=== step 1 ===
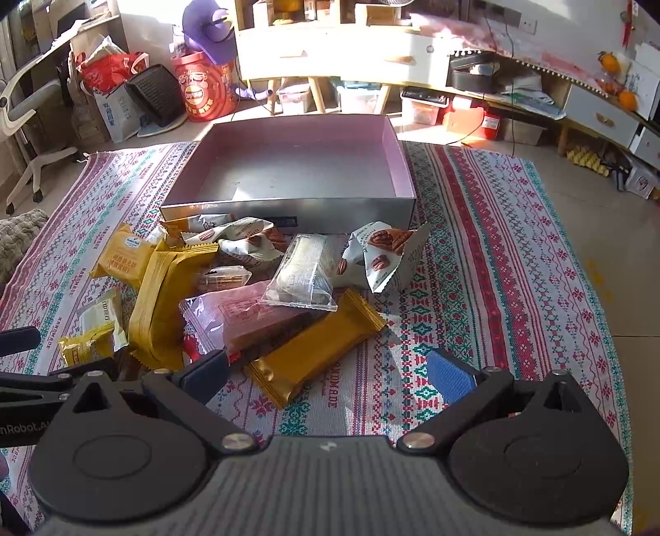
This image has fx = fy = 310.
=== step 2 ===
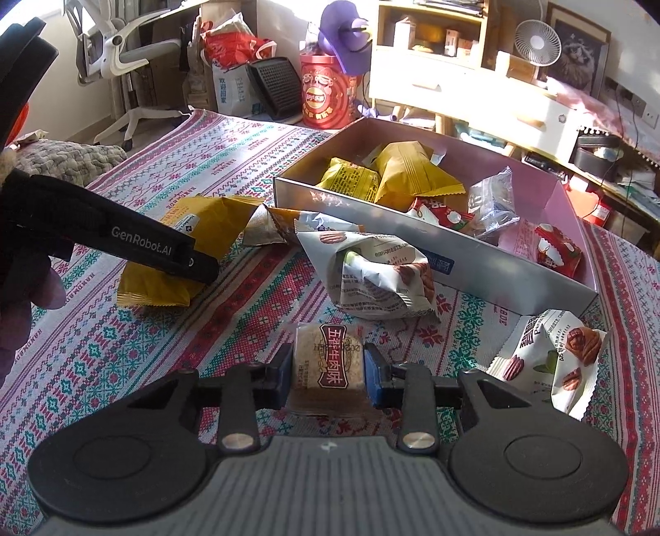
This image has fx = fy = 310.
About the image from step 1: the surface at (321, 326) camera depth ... 22.6 cm
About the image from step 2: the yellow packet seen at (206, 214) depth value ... 19.3 cm
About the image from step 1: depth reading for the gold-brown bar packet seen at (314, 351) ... 21.5 cm
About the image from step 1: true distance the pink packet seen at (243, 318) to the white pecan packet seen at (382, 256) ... 10.8 cm
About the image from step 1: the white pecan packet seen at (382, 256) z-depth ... 22.4 cm
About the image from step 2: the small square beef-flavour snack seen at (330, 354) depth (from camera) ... 12.3 cm
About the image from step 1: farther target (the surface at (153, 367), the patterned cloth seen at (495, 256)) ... The patterned cloth seen at (495, 256)
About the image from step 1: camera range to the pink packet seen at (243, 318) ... 19.0 cm
